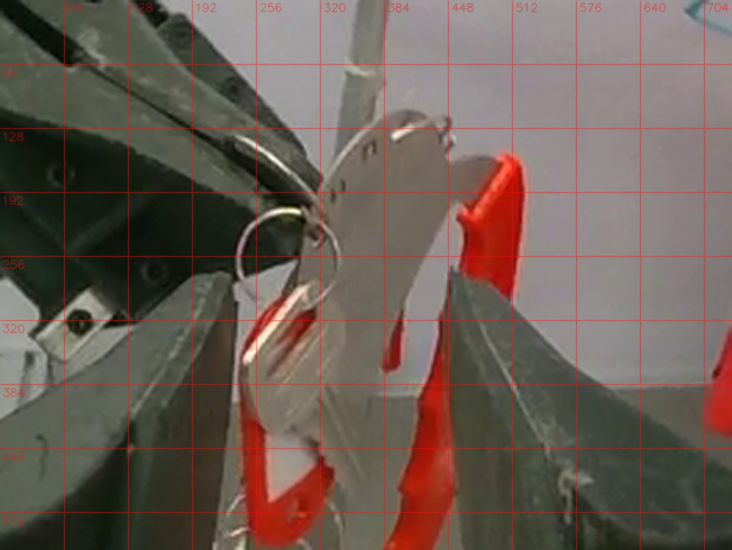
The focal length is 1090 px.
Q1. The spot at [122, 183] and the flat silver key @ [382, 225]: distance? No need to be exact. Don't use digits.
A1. Seven centimetres

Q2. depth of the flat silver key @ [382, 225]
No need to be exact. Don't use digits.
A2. Twenty centimetres

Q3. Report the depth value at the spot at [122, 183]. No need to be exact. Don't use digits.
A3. Twenty-four centimetres

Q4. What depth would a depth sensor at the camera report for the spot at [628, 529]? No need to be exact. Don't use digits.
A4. Six centimetres

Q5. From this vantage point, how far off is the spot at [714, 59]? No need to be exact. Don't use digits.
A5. Eighty-eight centimetres

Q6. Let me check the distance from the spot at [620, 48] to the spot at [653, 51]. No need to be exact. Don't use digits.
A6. Three centimetres

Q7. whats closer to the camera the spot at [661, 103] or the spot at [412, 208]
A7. The spot at [412, 208]

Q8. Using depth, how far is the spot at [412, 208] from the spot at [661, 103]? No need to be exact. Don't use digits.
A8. Seventy-four centimetres

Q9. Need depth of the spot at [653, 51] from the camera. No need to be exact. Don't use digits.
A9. Eighty-six centimetres

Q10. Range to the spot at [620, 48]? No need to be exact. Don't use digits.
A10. Eighty-six centimetres

